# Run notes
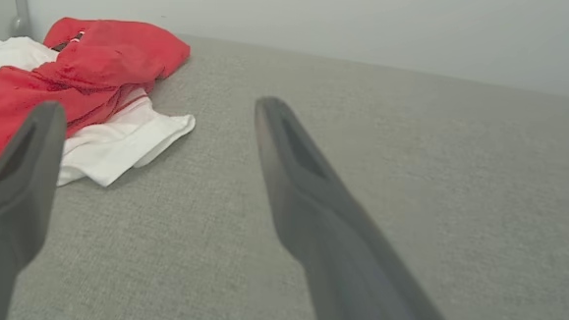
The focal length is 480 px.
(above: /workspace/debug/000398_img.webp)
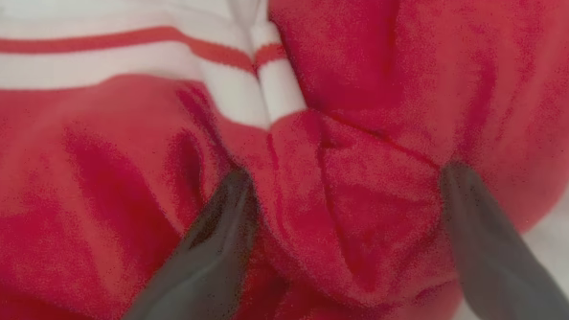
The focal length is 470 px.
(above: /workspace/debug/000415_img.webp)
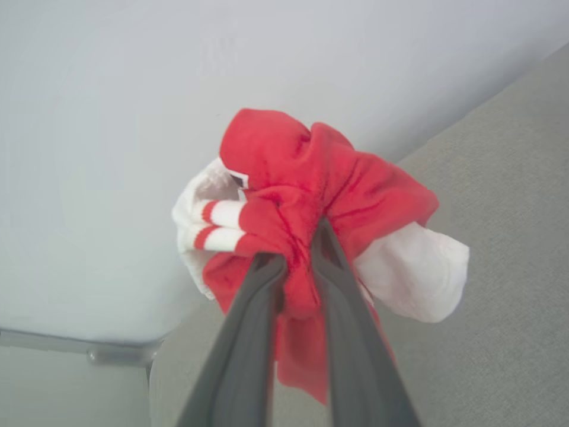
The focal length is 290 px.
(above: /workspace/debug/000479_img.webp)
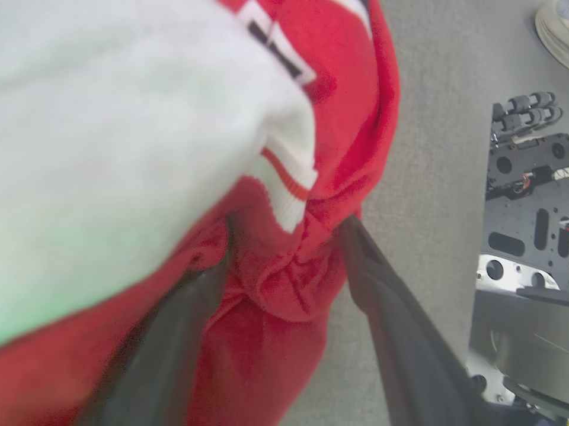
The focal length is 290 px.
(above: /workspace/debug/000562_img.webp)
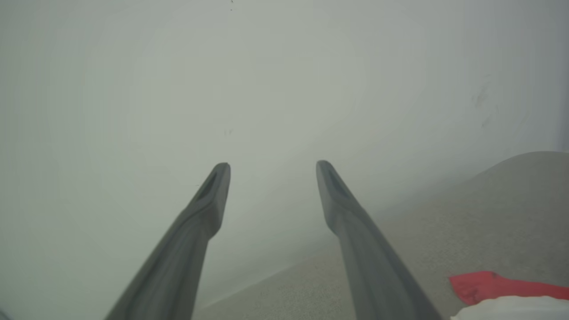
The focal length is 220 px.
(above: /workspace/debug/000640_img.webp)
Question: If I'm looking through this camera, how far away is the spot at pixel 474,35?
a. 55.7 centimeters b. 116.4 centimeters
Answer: a

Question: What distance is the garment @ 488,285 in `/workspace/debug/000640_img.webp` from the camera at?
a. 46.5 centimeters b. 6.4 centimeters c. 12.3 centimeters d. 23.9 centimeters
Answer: d

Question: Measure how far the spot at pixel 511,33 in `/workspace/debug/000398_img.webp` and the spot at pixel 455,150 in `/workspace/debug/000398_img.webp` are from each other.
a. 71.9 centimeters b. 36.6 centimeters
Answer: b

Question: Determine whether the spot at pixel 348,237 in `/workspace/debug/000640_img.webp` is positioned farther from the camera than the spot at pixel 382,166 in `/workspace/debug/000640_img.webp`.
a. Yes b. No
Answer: b

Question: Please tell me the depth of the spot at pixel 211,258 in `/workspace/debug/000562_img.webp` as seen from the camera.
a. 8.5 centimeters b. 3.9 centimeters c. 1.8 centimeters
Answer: a

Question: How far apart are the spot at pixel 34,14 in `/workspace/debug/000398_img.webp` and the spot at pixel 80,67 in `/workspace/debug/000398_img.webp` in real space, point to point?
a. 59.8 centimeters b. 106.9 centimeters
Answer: a

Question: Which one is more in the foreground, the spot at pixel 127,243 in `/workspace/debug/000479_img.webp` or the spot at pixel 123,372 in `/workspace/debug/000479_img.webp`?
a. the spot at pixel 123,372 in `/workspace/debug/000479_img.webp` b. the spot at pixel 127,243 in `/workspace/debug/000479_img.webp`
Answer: b

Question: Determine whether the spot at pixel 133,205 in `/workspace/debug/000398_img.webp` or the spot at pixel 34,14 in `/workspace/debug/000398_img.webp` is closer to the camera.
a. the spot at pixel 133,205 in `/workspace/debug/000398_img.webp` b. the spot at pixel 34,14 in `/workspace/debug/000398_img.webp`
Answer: a

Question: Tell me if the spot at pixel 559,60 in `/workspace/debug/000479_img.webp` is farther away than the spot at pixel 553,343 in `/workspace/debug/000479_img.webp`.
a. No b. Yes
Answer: b

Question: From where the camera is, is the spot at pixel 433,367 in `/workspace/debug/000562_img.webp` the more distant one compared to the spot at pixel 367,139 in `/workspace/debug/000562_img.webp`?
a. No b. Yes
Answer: a

